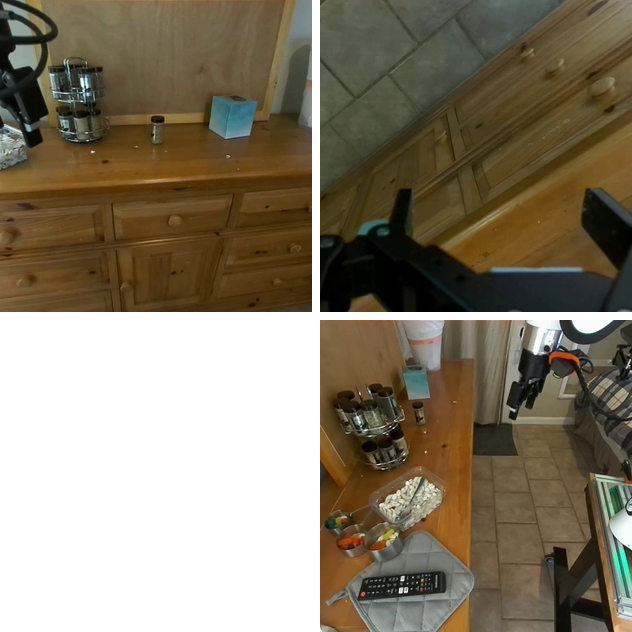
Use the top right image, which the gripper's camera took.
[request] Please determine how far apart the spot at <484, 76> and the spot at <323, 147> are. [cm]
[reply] I get 69.0 centimetres.
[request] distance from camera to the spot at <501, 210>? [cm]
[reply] It's about 40.7 centimetres away.
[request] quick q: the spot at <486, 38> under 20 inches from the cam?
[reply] No
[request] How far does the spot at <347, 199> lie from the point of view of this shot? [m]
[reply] Maybe 0.987 metres.
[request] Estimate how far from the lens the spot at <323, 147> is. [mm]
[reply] Somewhere near 1209 millimetres.
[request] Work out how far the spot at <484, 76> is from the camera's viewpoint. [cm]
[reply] Looks like 105.3 centimetres.
